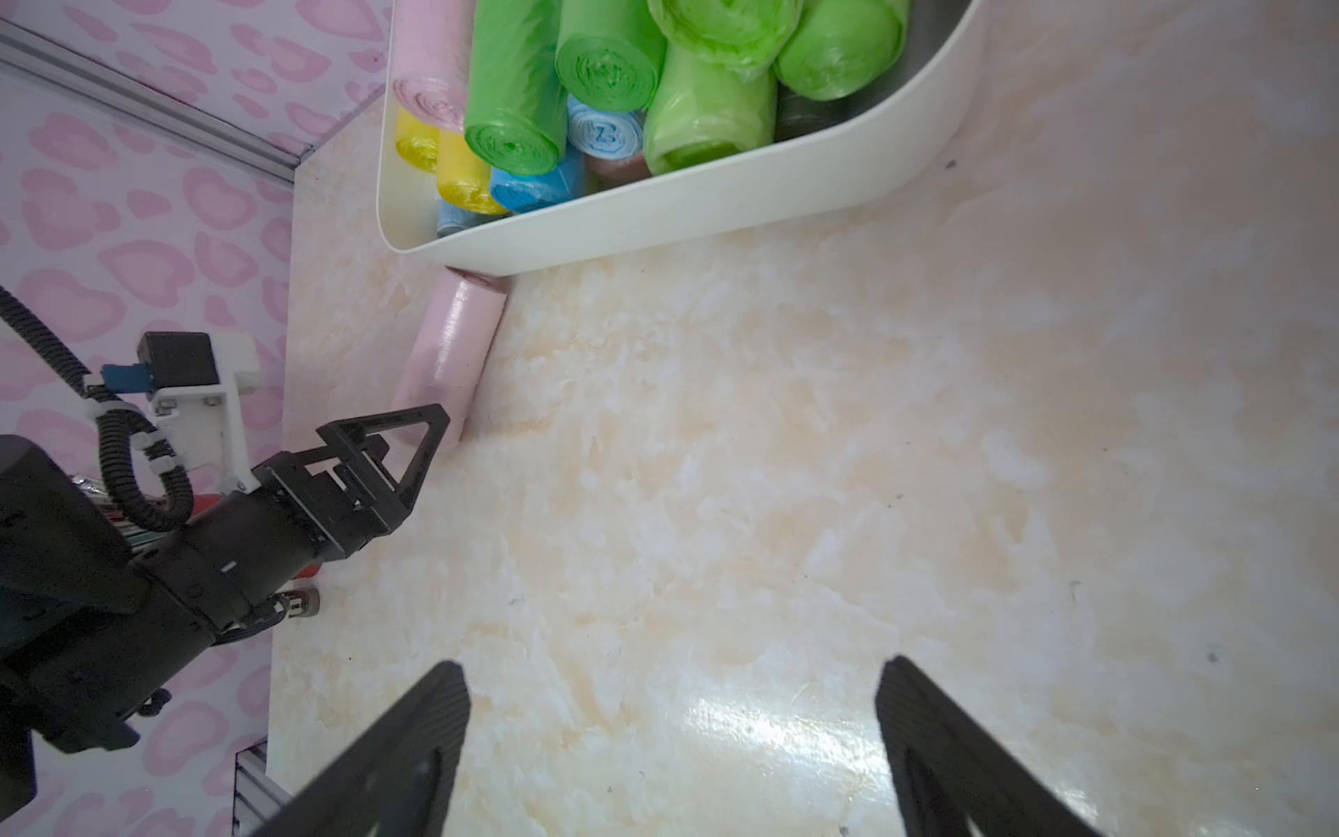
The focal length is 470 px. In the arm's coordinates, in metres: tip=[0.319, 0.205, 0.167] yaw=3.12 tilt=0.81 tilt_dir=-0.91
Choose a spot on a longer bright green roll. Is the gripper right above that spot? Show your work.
Longer bright green roll: at (848, 39)
Spot straight below the gripper: (846, 575)
Error right in the picture ≈ 0.027 m
Error up in the picture ≈ 0.183 m
Picture right, in the arm's axes = (cos(yaw), sin(yaw)) = (cos(3.12), sin(3.12)) = (-1.000, 0.022)
Picture up, in the arm's axes = (-sin(yaw), cos(yaw)) = (-0.022, -1.000)
Move = error right * picture right + error up * picture up = 0.027 * (-1.000, 0.022) + 0.183 * (-0.022, -1.000) = (-0.031, -0.182) m
New position = tip + move = (0.319, 0.205) + (-0.031, -0.182) = (0.288, 0.023) m
Length of the move = sqrt((-0.031)^2 + (-0.182)^2) = 0.185 m
Lined up (within 0.02 m)? 0.185 >= 0.02, so no
